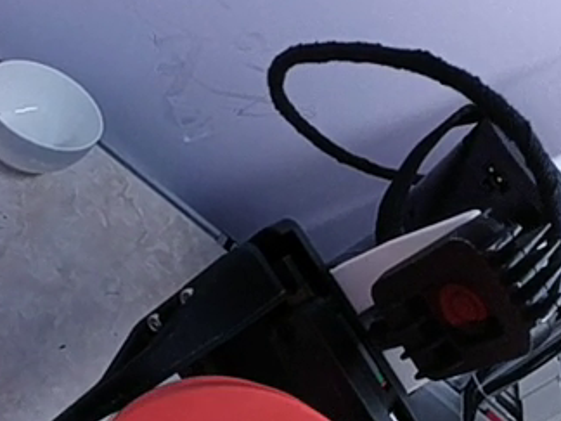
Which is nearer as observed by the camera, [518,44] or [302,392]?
[302,392]

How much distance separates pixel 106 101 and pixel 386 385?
1.909ft

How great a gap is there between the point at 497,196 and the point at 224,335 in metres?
0.13

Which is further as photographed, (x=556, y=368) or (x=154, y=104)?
(x=556, y=368)

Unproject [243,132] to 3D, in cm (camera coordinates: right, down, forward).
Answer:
(-4.1, -8.7, 67.8)

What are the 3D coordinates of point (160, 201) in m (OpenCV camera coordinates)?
(-0.126, -0.009, 0.631)

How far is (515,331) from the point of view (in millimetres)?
136

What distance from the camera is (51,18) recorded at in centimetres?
65.6

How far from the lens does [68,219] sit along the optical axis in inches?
20.89

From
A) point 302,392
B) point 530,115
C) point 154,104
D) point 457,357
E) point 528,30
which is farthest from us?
point 154,104

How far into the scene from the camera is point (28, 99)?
1.746ft

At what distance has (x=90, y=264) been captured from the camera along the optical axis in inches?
20.21

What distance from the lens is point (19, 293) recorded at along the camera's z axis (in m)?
0.44

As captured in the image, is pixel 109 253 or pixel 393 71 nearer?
pixel 109 253

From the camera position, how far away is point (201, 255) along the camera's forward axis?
2.035 feet

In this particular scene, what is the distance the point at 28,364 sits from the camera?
409 mm

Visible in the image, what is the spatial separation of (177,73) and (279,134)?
0.13 meters

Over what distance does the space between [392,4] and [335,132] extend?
0.15 m

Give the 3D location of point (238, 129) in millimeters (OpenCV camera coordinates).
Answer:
(-47, -91, 678)

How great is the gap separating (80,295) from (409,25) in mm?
402

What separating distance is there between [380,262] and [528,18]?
470mm

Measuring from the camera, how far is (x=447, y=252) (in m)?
0.14

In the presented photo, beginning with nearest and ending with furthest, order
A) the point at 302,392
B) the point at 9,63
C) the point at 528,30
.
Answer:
1. the point at 302,392
2. the point at 9,63
3. the point at 528,30
